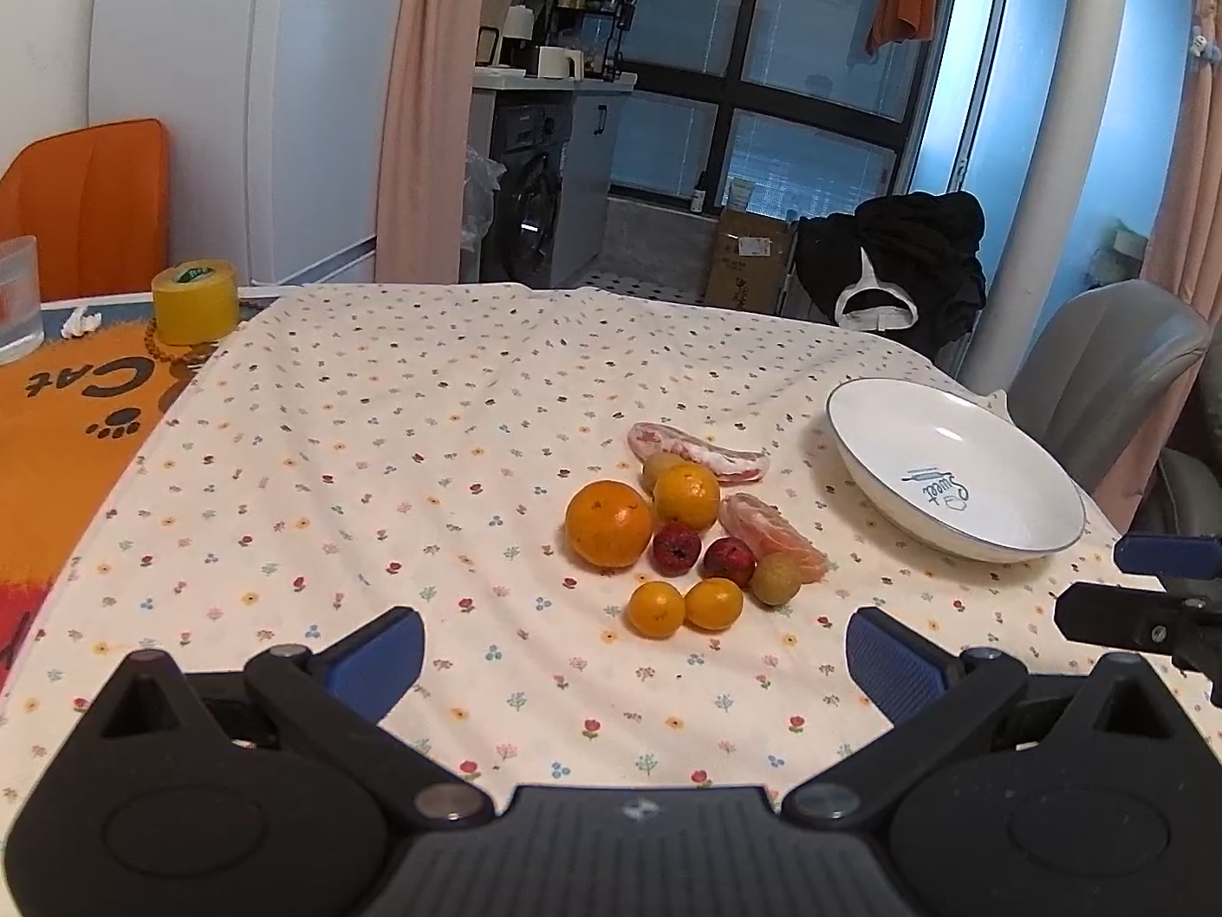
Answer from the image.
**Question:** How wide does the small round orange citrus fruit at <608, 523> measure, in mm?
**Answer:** 43 millimeters

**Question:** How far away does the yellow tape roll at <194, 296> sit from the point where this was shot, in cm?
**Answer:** 41.7 centimeters

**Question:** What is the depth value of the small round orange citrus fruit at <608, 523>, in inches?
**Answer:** 11.9 inches

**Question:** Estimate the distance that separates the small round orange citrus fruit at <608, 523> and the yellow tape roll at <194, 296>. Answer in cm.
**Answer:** 39.6 centimeters

